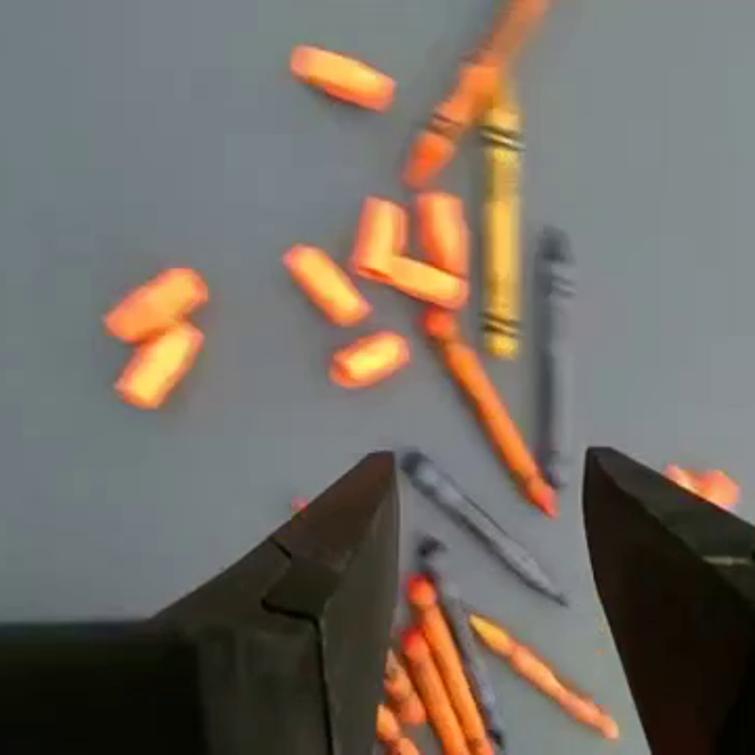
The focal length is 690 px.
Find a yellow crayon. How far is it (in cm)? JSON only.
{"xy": [502, 122], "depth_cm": 21.9}
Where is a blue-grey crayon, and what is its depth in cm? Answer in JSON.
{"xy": [441, 491], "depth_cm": 23.2}
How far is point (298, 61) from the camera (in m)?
0.20
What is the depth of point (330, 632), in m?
0.06
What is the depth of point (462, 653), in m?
0.24
